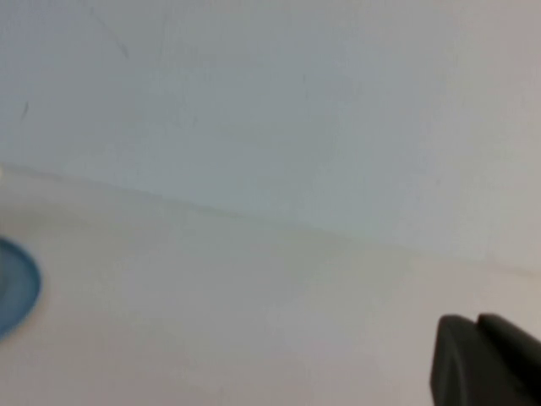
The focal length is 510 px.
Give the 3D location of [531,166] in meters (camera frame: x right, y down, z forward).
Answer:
(0.315, -0.058, 0.623)

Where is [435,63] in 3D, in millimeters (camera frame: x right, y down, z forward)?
(180, -163, 559)

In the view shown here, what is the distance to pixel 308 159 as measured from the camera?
24.92 inches

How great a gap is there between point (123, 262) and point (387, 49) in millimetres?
362

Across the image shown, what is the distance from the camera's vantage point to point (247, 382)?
44.6 centimetres

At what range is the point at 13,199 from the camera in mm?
599

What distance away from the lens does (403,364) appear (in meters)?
0.509

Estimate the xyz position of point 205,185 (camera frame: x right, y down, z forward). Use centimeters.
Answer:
(-8.2, -3.7, 66.5)

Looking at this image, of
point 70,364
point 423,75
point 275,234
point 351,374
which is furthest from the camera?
point 275,234

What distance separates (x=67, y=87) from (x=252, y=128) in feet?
0.723

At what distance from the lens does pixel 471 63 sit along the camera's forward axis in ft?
1.830

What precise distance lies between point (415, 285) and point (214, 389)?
0.996 feet

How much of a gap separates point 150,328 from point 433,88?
39.5 centimetres

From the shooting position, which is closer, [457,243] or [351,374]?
[351,374]

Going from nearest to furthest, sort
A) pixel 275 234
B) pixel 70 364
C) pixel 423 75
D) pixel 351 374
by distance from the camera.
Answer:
pixel 70 364
pixel 351 374
pixel 423 75
pixel 275 234

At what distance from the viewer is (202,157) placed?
0.643 m

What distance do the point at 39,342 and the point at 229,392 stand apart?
0.164 meters

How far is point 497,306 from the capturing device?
63.0 cm

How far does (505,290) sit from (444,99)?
265 millimetres

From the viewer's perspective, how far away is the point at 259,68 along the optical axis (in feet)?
1.886

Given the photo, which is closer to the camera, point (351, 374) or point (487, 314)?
point (351, 374)

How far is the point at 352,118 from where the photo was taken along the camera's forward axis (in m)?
0.600

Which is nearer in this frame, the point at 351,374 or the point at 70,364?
the point at 70,364
